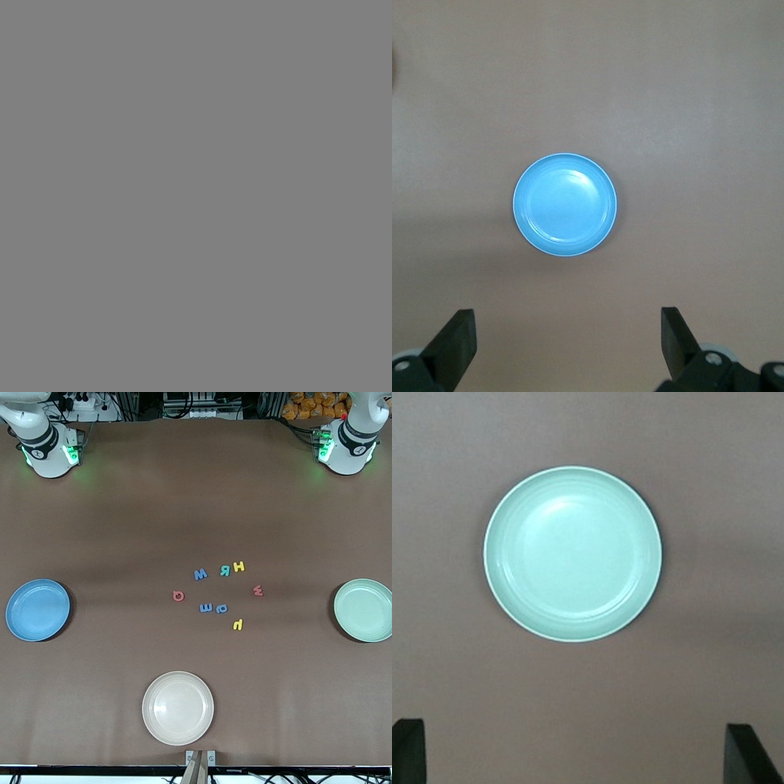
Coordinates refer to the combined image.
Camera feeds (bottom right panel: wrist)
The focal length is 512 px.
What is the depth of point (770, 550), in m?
0.598
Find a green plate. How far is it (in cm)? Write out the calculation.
Position in the image: (574, 554)
Endpoints: (483, 554), (662, 554)
Size in the image = 662 − 483 = 179 px
Physical size ≈ 20.0 cm
Depth = focal length × physical size / size in the image = 512 × 20.0 / 179 = 57.2 cm
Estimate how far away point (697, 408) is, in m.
0.574
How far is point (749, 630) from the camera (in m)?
0.612
